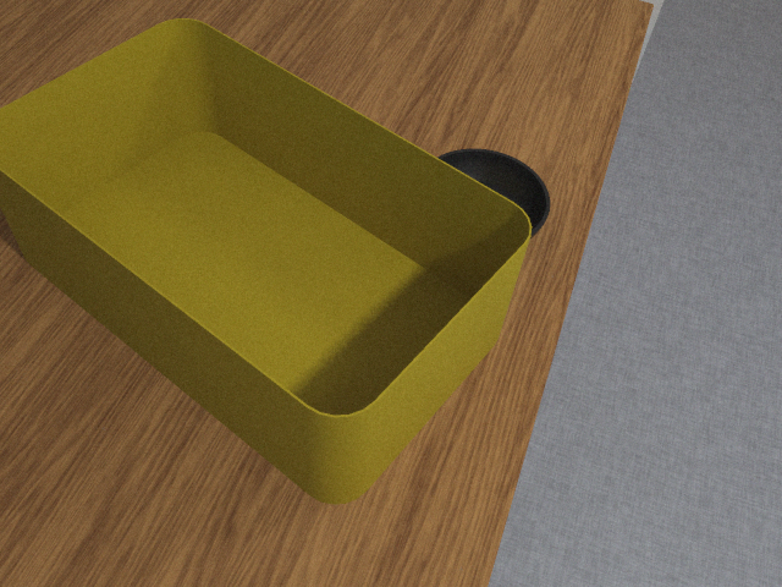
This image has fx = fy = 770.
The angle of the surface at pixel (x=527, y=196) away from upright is 33 deg.
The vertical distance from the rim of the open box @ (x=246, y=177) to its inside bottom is 134 millimeters.
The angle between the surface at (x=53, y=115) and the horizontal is 90 deg.
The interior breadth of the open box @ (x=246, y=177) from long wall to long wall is 233 millimeters.
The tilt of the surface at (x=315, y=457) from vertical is 0 deg.
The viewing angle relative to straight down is 38 deg.
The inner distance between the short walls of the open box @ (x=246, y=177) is 397 millimeters.
